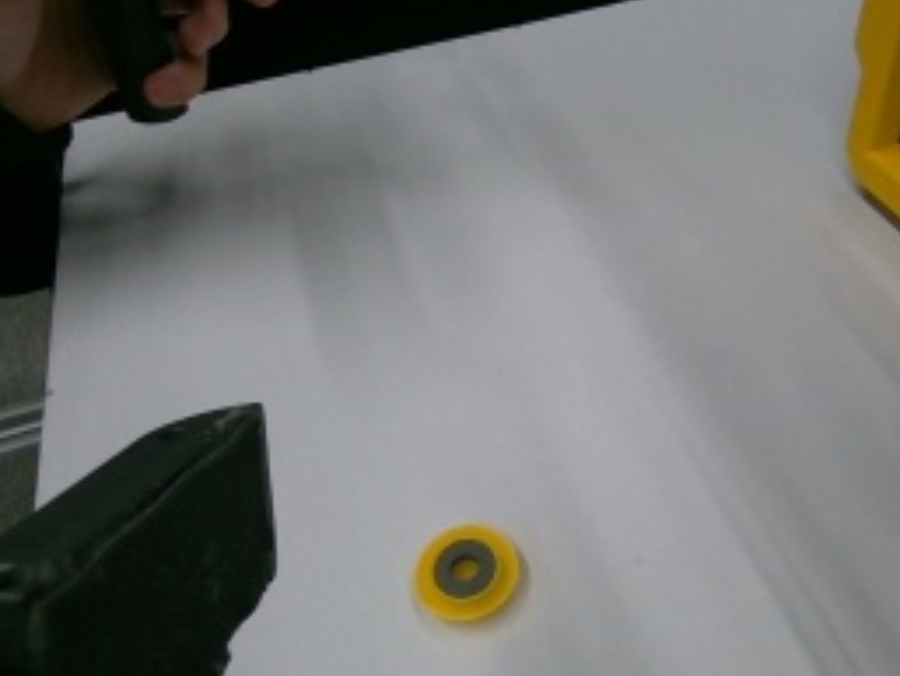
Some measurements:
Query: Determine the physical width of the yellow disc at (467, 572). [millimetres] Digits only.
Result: 28
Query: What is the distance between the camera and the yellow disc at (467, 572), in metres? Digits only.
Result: 0.220
